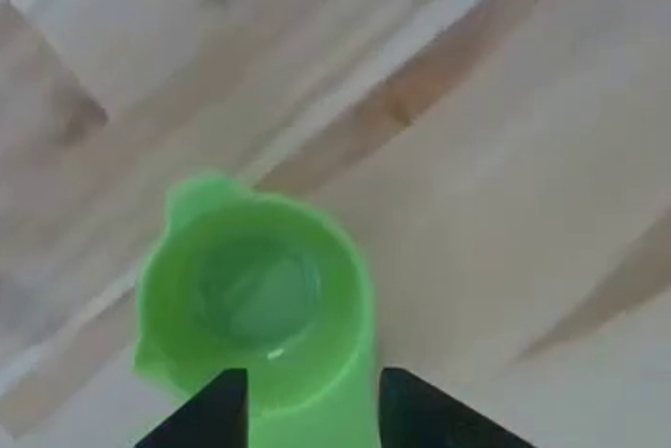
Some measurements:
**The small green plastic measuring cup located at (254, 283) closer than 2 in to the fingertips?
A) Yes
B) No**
B)

